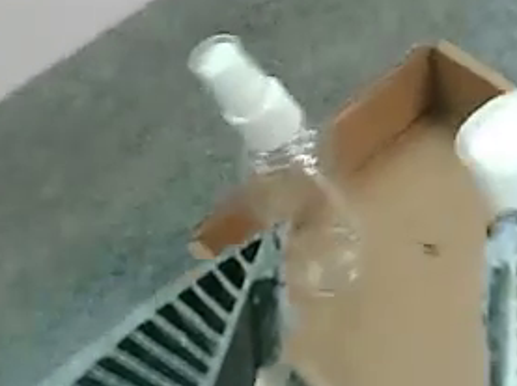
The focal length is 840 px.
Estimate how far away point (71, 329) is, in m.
0.400
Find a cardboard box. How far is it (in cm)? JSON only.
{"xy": [389, 349], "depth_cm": 35.6}
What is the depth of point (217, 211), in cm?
37.2
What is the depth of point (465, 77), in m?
0.390
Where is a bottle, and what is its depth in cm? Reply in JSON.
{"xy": [293, 191], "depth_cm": 32.0}
